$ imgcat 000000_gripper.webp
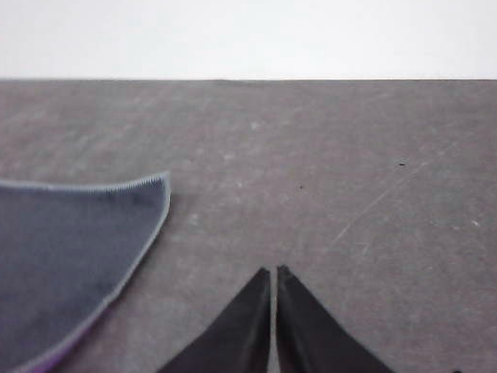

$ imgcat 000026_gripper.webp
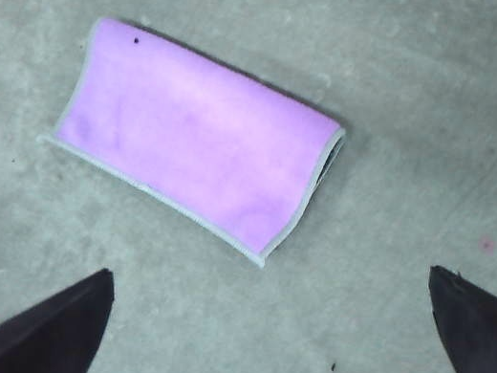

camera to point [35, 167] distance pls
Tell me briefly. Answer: 41 cm or so.
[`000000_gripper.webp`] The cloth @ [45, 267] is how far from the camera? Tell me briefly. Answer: 34 cm, roughly.
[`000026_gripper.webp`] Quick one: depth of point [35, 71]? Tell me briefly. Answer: About 42 cm.
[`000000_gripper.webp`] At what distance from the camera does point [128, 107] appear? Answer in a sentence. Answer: The camera is 64 cm from point [128, 107].
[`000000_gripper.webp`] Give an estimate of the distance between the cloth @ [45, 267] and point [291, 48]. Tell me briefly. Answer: Roughly 50 cm.
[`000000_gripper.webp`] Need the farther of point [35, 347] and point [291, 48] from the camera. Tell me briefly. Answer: Point [291, 48].
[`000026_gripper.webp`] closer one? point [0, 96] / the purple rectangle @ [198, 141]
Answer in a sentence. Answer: The nearer one is the purple rectangle @ [198, 141].
